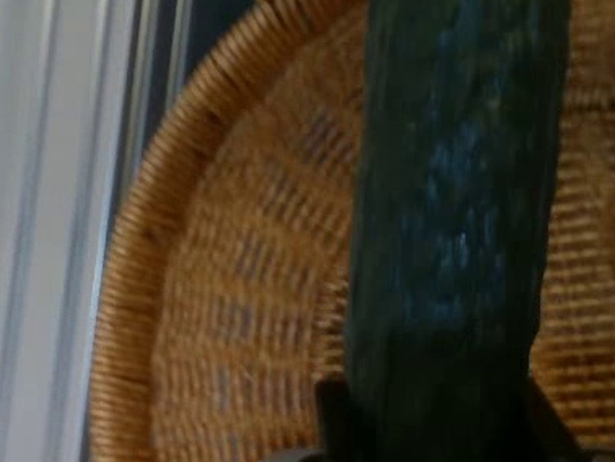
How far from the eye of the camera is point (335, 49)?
0.962 ft

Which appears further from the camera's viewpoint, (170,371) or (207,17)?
(207,17)

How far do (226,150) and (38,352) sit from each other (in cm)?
17.1

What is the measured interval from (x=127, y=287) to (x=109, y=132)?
0.390ft

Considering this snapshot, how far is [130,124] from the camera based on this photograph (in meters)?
0.413

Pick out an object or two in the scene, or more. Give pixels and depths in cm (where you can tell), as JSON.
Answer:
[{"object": "basket", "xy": [213, 366], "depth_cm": 31.9}, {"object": "cucumber", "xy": [448, 235]}]

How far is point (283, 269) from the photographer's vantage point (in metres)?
0.313

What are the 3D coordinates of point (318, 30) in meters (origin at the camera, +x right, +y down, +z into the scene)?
(0.003, -0.059, 0.291)

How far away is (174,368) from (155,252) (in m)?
0.039

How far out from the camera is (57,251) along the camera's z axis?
0.420m

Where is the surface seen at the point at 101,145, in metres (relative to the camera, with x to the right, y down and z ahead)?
(-0.087, -0.036, 0.414)

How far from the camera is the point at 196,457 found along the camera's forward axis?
0.320 m

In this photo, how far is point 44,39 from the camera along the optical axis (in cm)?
42.8

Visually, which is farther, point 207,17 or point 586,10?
point 207,17

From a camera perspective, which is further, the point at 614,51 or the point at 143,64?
the point at 143,64

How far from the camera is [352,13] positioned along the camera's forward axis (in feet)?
0.953

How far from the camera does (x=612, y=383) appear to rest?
0.304m
